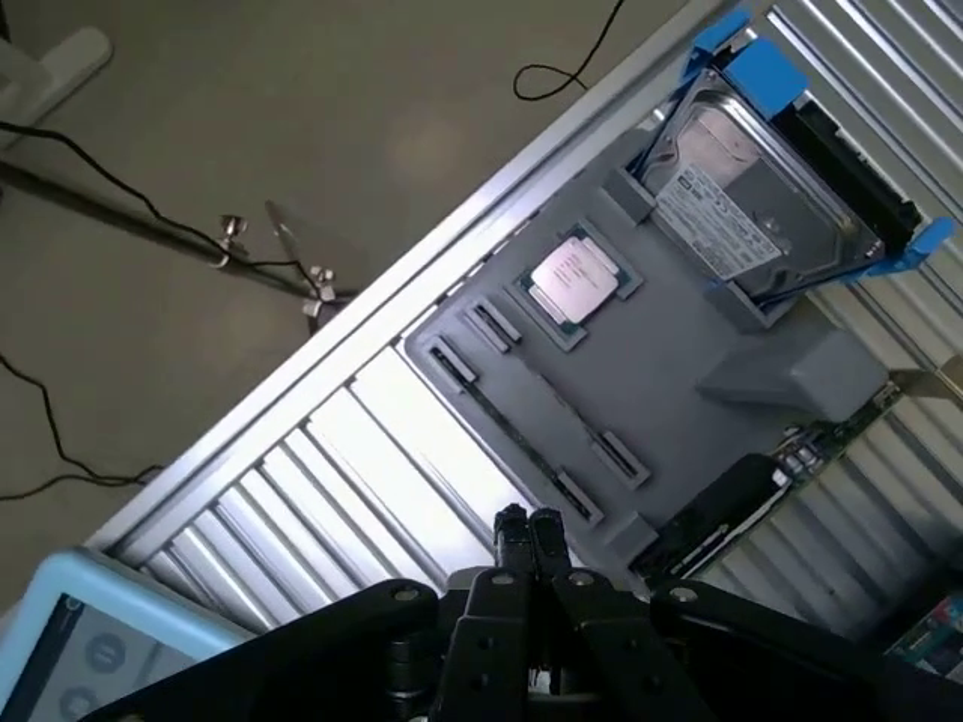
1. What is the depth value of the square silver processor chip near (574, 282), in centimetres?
35.3 centimetres.
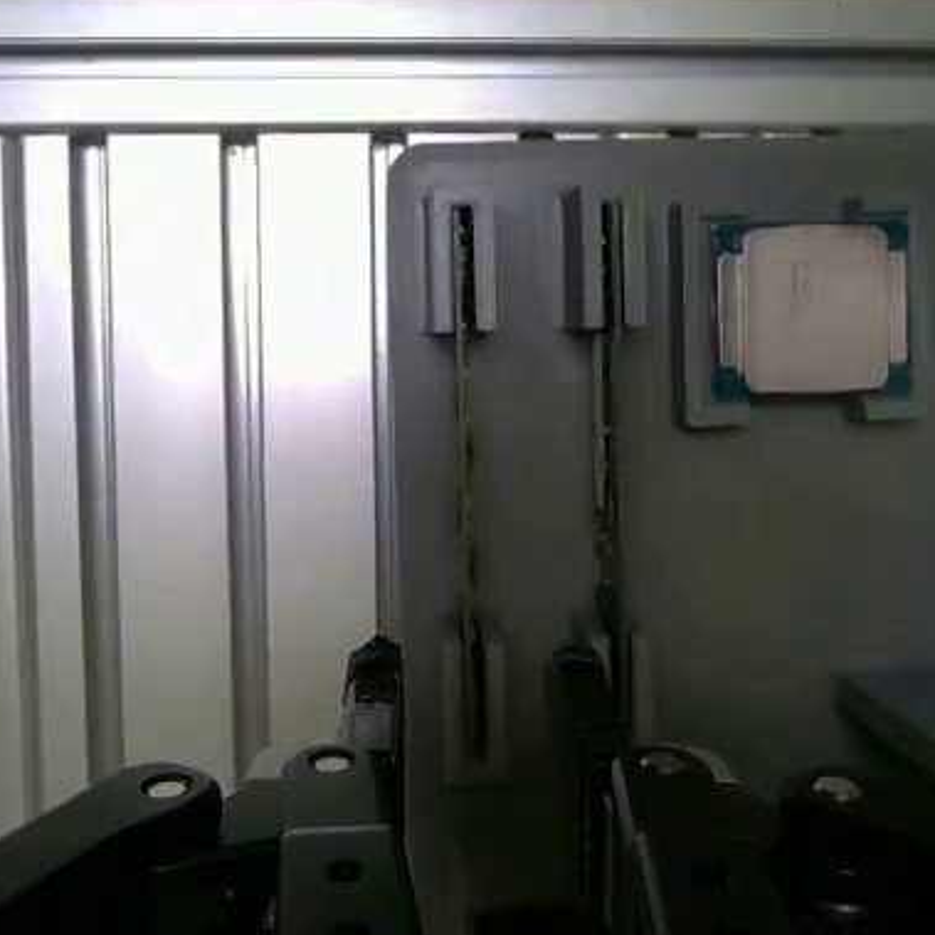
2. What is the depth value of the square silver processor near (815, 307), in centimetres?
24.1 centimetres.
